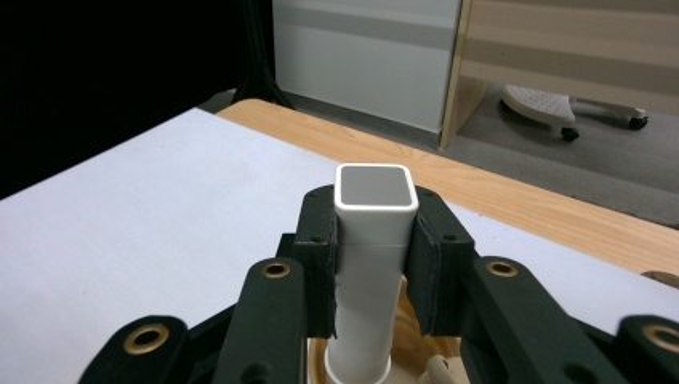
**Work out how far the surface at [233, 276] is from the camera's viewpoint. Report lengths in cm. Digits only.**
26.9

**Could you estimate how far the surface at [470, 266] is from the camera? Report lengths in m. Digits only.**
0.075

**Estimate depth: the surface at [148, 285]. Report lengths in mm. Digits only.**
265

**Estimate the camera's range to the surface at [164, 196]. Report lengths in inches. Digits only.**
13.7

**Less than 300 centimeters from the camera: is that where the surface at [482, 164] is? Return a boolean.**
true

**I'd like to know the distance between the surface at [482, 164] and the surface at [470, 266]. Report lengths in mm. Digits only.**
1426

